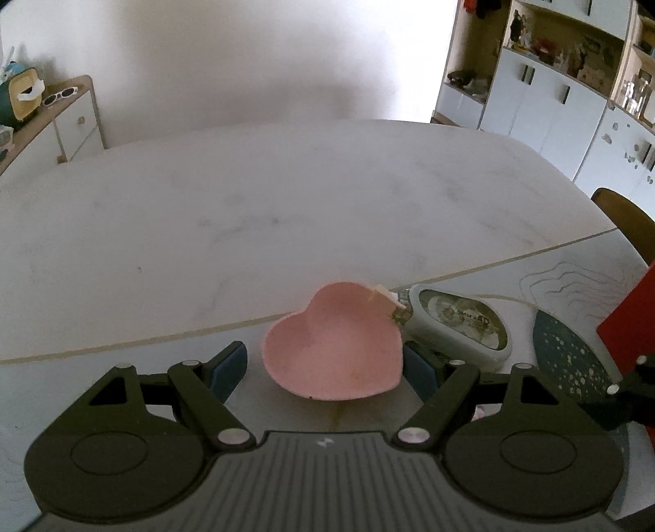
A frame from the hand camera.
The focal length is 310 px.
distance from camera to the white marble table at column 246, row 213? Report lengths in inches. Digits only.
9.0

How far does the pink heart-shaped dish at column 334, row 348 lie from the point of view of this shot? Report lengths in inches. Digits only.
5.6

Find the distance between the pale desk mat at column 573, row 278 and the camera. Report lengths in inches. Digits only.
8.6

